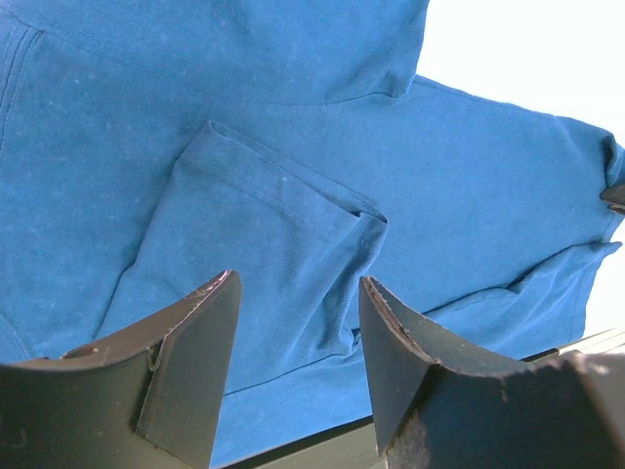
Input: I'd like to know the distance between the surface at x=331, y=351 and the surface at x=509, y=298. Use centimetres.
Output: About 21.5cm
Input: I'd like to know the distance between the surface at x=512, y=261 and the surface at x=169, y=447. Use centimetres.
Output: About 39.9cm
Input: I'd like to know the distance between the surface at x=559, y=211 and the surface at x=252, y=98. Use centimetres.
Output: About 35.4cm
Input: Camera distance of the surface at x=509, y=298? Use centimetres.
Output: About 40.6cm
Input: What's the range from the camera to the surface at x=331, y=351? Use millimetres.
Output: About 318mm
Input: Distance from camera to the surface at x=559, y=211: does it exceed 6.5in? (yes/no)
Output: Yes
